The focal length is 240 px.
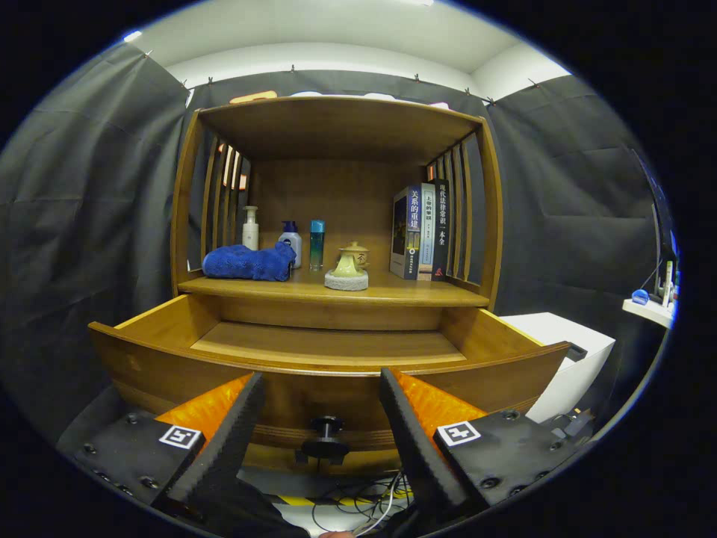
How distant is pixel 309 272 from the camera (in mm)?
601

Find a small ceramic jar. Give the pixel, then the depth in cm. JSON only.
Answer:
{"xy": [349, 267], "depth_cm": 43.0}

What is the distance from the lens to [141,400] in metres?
0.140

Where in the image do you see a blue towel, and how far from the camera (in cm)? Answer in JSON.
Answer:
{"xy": [249, 263], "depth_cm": 41.8}

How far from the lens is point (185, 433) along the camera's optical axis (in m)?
0.054

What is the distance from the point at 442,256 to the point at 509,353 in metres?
0.338

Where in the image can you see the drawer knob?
[326,437]

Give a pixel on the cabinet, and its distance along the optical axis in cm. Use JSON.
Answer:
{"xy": [335, 224], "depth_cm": 72.9}

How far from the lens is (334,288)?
41.7 centimetres

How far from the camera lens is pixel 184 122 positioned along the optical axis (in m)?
0.933

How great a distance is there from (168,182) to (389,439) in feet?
4.608

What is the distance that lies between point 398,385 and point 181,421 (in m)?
0.119

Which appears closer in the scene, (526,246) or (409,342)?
(409,342)

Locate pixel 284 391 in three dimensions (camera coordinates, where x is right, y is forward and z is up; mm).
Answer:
(-51, 153, -104)

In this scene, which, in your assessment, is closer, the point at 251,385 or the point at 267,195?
the point at 251,385

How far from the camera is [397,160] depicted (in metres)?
0.683

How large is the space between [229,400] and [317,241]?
0.574 meters

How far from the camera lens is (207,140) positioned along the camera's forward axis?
1.024 meters

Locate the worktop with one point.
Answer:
[406, 290]

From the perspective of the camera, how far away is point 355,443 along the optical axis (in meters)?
0.158

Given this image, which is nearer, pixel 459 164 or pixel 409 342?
pixel 409 342

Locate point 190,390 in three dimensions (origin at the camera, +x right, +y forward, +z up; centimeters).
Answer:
(-14.0, 14.7, -12.0)
